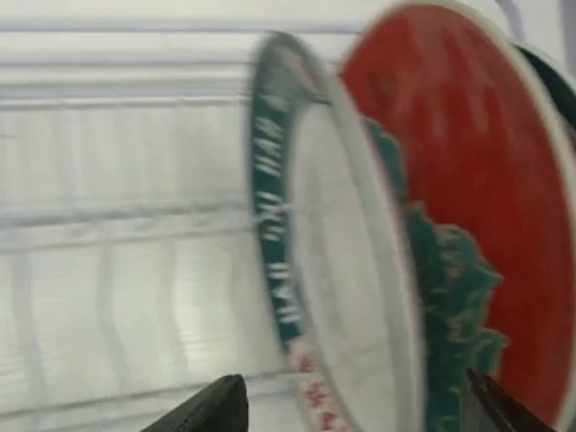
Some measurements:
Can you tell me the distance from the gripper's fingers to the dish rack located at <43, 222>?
26.8 centimetres
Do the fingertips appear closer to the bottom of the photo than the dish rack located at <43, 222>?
yes
